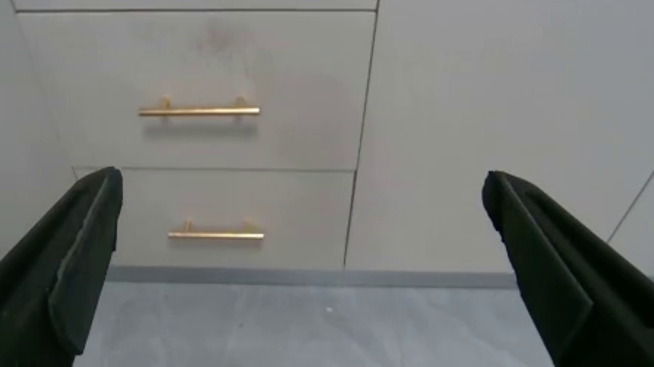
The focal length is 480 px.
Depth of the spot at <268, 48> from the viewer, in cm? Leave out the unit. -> 55.9
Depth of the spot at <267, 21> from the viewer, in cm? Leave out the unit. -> 53.5
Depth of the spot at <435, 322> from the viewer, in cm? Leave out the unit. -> 80.8
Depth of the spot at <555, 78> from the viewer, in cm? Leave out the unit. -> 60.9
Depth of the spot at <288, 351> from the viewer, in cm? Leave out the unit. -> 75.0
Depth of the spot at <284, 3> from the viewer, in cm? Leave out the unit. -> 52.5
